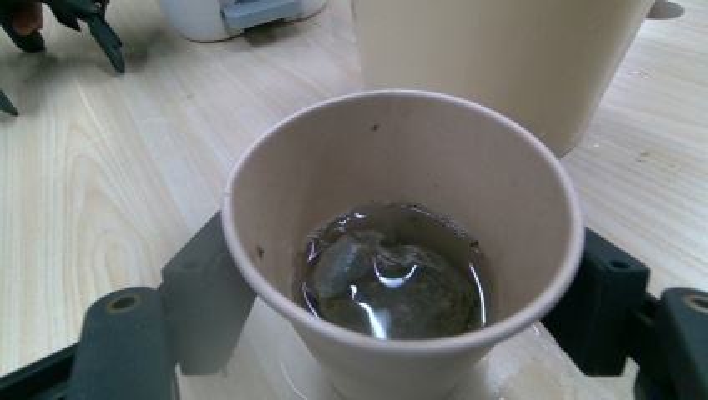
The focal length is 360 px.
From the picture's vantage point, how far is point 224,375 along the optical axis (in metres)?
0.13

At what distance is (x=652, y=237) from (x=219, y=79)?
0.29m

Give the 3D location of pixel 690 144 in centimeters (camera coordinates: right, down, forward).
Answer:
(18.3, -3.0, 19.5)

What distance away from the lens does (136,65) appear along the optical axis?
1.034 feet

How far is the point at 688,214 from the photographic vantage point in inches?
6.47

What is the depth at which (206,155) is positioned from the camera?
222mm

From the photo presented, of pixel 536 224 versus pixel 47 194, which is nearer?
pixel 536 224

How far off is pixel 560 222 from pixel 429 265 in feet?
0.12

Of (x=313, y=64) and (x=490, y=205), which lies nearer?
(x=490, y=205)

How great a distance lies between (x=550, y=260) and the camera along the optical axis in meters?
0.07

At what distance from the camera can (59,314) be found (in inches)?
6.07

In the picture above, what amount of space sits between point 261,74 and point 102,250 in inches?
6.85

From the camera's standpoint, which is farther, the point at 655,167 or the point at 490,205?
the point at 655,167

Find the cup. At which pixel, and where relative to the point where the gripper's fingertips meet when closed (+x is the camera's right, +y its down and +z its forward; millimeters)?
(401, 157), offset (4, -18, -16)

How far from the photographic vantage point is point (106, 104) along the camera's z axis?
275 millimetres

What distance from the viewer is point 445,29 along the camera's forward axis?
0.14 m

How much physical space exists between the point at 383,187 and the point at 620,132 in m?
0.18

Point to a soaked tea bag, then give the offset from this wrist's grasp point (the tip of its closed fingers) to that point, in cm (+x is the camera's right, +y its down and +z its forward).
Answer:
(376, 275), offset (-0.3, 1.3, -2.0)

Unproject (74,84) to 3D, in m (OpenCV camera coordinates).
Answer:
(-0.234, -0.097, 0.302)
